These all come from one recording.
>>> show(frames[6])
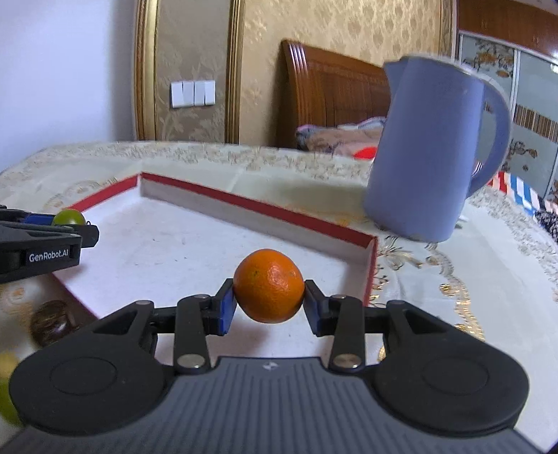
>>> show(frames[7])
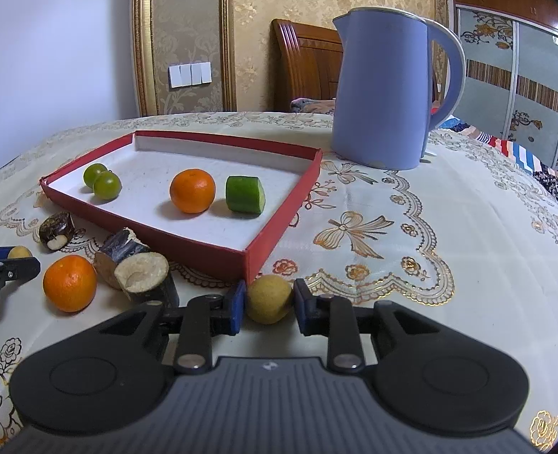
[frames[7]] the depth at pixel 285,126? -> 19.5 inches
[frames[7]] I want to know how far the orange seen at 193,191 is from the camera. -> 8.8 inches
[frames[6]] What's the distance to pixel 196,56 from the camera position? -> 30.7 inches
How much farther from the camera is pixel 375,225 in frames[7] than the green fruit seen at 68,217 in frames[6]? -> 2.7 inches
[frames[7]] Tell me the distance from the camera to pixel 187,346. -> 2.5 inches
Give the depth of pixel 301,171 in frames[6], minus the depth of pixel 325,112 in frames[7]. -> -20.2 inches
